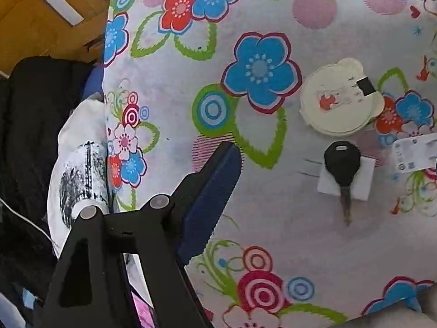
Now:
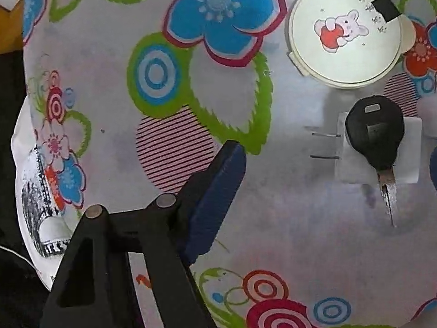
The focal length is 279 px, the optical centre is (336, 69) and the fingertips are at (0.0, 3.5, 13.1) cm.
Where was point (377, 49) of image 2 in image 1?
[355, 113]
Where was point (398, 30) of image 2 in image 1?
[371, 102]
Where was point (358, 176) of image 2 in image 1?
[327, 188]
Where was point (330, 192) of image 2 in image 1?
[311, 200]
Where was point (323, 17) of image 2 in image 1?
[323, 90]
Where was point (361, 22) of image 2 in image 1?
[347, 95]
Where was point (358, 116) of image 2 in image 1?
[331, 152]
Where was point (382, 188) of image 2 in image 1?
[343, 199]
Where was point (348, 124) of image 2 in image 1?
[325, 156]
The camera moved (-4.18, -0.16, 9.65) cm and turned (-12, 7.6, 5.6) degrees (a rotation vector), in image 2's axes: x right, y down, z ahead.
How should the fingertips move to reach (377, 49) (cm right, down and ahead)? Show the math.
Same point in image 1: (355, 113)
Lens distortion: small
Without the rotation = (355, 113) rotated by (12, -7.6, -5.6) degrees = (319, 54)
Disparity in x = 319 − 377 = -58 px
Pixels from centre = 319 − 336 = -17 px
Depth = (focal length × move right − pixels from centre × move ahead) / disparity = (279 × (-4.18) − (-17) × 9.65) / (-58) = (-1166.22 − (-164.05)) / (-58) = -1002.17 / (-58) = 17.3 cm
Right of the camera = (x − centre x) × depth / focal length = (377 − 336) × 17.3 / 279 = 2.5 cm
Down from the camera = (y − centre y) × depth / focal length = (49 − 69) × 17.3 / 279 = -1.2 cm
From the fingertips = (right, down, depth) − fingertips = (2.5, -1.2, 17.3) − (0.0, 3.5, 13.1) = (2.5, -4.7, 4.2) cm
Between the fingers? no
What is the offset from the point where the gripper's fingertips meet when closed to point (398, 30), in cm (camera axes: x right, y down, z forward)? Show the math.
Same point in image 1: (371, 102)
Lens distortion: small
Without the rotation = (371, 102) rotated by (12, -7.6, -5.6) degrees = (334, 42)
Disparity in x = 334 − 398 = -64 px
Pixels from centre = 334 − 336 = -2 px
Depth = (focal length × move right − pixels from centre × move ahead) / disparity = (279 × (-4.18) − (-2) × 9.65) / (-64) = (-1166.22 − (-19.3)) / (-64) = -1146.92 / (-64) = 17.9 cm
Right of the camera = (x − centre x) × depth / focal length = (398 − 336) × 17.9 / 279 = 4.0 cm
Down from the camera = (y − centre y) × depth / focal length = (30 − 69) × 17.9 / 279 = -2.5 cm
From the fingertips = (right, down, depth) − fingertips = (4.0, -2.5, 17.9) − (0.0, 3.5, 13.1) = (4.0, -6.0, 4.8) cm
Between the fingers? no
